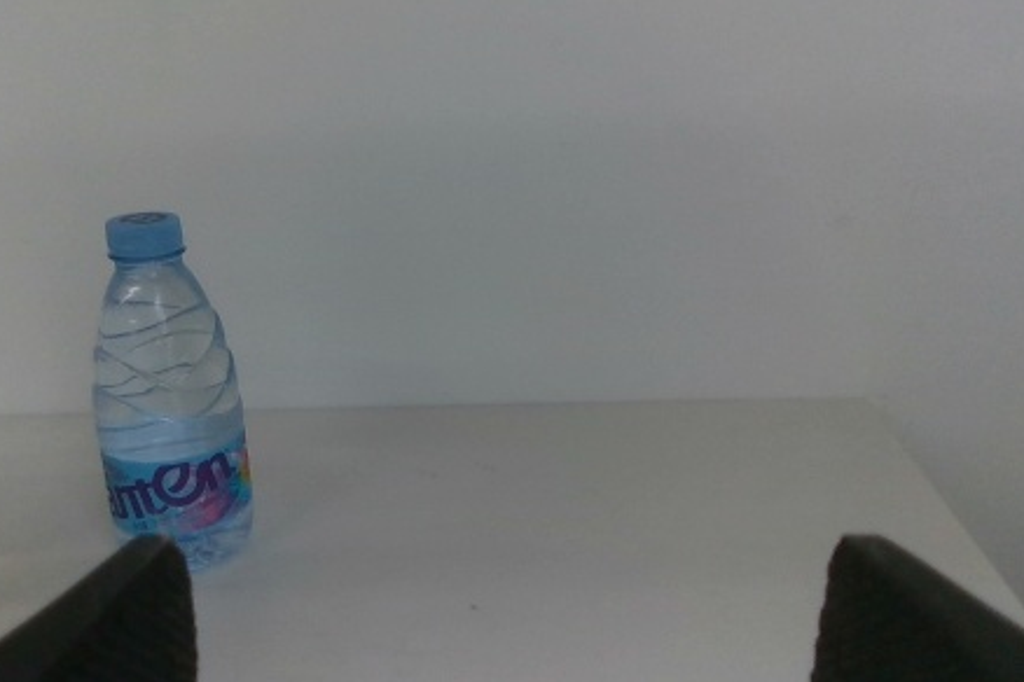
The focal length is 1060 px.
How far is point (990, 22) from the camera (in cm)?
57.1
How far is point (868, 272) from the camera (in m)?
0.624
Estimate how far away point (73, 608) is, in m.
0.096
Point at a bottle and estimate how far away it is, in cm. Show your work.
Pixel: (169, 419)
Edges: (146, 214), (185, 555)
Span in pixels = sqrt((185 - 146)**2 + (555 - 214)**2) = 343 px
Real span ~ 15.6 cm
Depth = focal length * real span / span in pixels = 1060 * 15.6 / 343 = 48.2 cm
